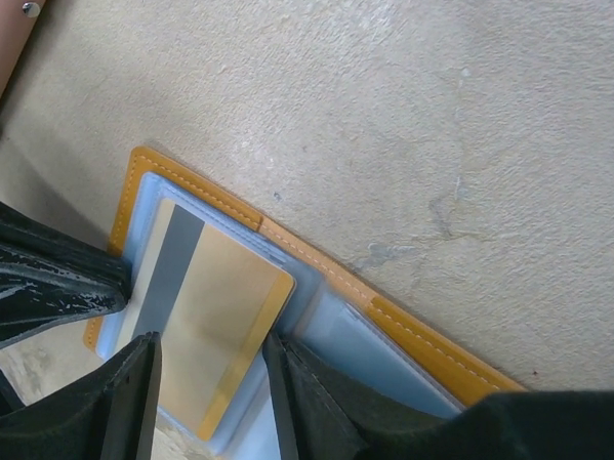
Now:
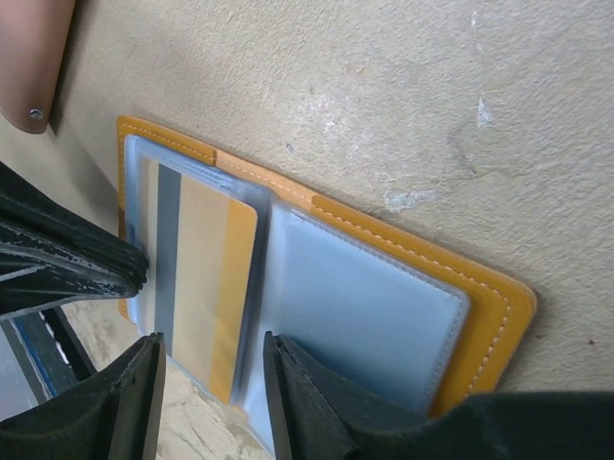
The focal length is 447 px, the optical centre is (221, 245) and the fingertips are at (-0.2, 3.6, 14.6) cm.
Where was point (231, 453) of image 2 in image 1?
out of view
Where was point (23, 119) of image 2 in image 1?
out of view
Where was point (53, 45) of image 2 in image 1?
[3, 63]
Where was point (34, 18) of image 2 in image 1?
out of view
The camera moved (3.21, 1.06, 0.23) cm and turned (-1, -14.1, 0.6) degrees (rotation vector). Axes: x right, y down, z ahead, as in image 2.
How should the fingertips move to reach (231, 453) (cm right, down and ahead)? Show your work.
Match in image 1: out of view, so can't triangulate
Depth by eye ~ 20.2 cm
Right of the camera = (x - centre x) * depth / focal length = (231 - 221) * 20.2 / 447 = 0.5 cm
Down from the camera = (y - centre y) * depth / focal length = (453 - 245) * 20.2 / 447 = 9.4 cm
Offset = (right, down, depth) - fingertips = (0.5, 9.4, 20.2) - (-0.2, 3.6, 14.6) = (0.7, 5.8, 5.6) cm
Between the fingers? no
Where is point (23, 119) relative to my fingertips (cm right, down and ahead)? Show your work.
Match in image 1: out of view, so can't triangulate
Depth by eye ~ 23.8 cm
Right of the camera ~ -10.7 cm
Down from the camera ~ -6.8 cm
Offset = (right, down, depth) - fingertips = (-10.7, -6.8, 23.8) - (-0.2, 3.6, 14.6) = (-10.5, -10.4, 9.2) cm
Between the fingers? no
